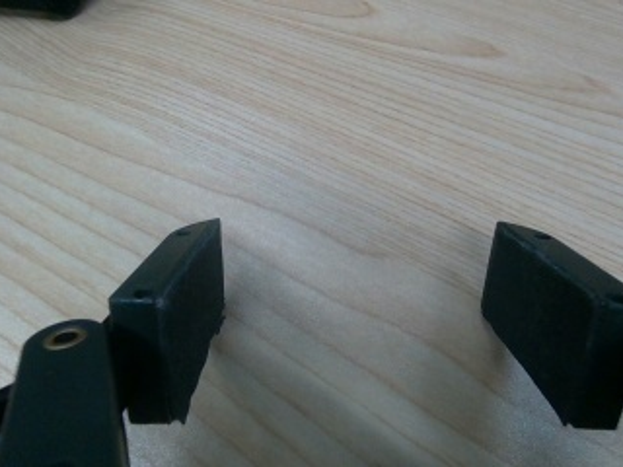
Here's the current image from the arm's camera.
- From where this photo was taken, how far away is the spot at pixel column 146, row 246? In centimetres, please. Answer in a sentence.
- The distance from the camera to the spot at pixel column 146, row 246 is 11.4 cm.
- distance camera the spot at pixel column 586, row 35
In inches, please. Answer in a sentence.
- The estimated depth of the spot at pixel column 586, row 35 from the camera is 6.1 in.
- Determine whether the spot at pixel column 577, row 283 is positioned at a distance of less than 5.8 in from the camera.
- yes
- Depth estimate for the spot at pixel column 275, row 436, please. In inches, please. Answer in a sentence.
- The spot at pixel column 275, row 436 appears at a camera distance of 3.6 in.
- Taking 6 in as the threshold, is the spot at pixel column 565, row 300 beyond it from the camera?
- no
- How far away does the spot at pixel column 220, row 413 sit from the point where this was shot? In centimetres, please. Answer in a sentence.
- The estimated depth of the spot at pixel column 220, row 413 from the camera is 9.3 cm.
